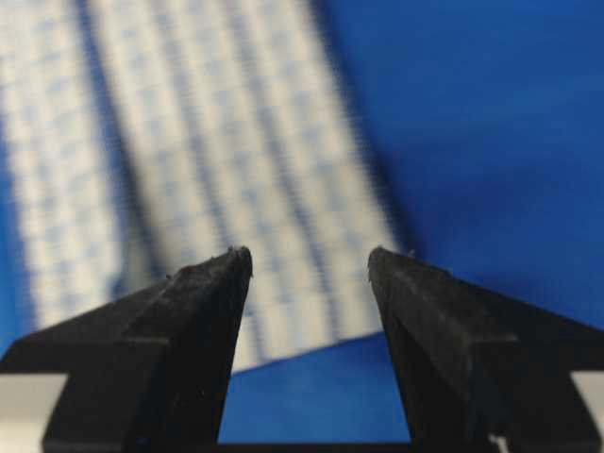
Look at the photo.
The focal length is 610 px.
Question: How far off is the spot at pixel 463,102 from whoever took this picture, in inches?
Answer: It's roughly 8.2 inches from the lens.

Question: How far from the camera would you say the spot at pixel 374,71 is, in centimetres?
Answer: The camera is 21.4 centimetres from the spot at pixel 374,71.

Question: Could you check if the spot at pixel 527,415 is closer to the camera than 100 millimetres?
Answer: yes

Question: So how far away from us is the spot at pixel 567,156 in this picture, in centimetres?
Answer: 19.9 centimetres or so.

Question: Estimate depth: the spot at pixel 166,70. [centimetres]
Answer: I'd estimate 22.7 centimetres.

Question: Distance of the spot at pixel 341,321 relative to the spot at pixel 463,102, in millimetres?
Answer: Close to 85 millimetres.

